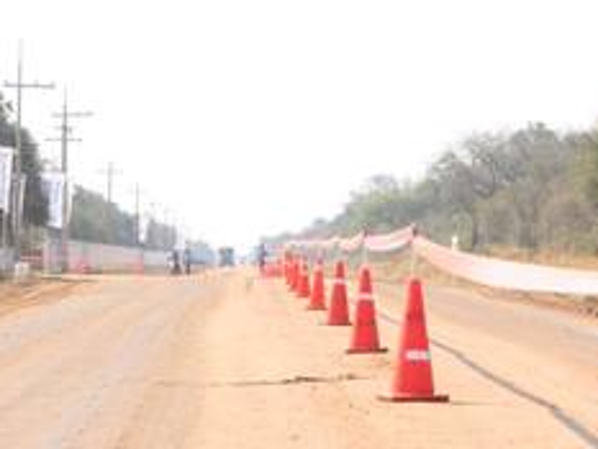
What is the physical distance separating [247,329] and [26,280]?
45.8 m

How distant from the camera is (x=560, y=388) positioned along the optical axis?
17083 millimetres

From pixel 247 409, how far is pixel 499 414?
2099mm

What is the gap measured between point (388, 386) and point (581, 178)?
6211cm

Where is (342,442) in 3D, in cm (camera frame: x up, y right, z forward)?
(-153, 30, 1243)

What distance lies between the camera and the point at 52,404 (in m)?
15.6

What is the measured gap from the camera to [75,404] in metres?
15.5

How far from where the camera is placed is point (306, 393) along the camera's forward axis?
16023mm

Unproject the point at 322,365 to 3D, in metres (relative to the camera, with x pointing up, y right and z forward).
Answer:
(-1.52, 0.25, 19.18)

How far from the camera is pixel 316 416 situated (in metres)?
14.1

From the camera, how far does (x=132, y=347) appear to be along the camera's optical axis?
76.5 ft

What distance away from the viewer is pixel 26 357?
21840mm

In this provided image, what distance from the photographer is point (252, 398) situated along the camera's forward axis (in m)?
15.6

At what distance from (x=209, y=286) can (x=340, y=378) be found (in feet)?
128

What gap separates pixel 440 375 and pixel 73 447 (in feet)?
20.8

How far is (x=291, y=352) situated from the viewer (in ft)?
69.9

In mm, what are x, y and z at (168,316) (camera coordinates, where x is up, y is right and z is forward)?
(-1692, -2389, 32693)

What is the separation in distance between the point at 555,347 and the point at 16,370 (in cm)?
806
